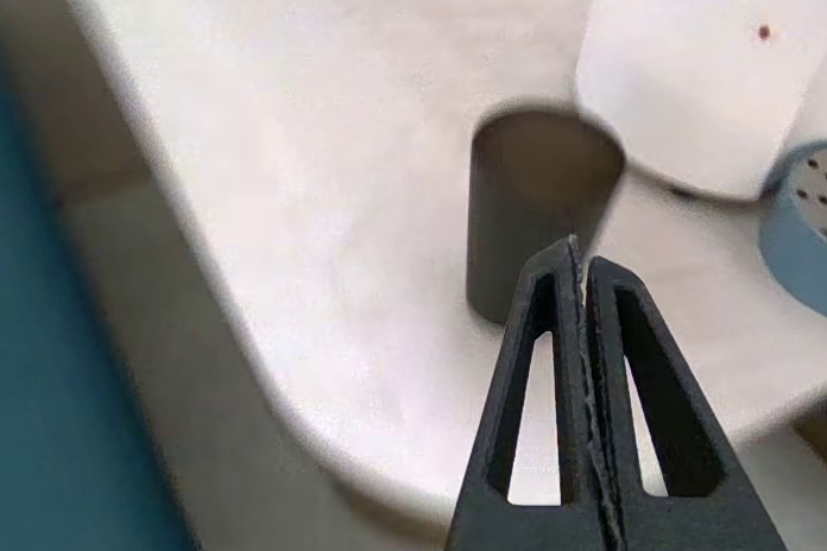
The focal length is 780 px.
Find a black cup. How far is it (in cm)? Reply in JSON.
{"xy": [547, 154], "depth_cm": 41.9}
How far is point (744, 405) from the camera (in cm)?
45.2
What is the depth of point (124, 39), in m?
0.619
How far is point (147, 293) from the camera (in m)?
1.368
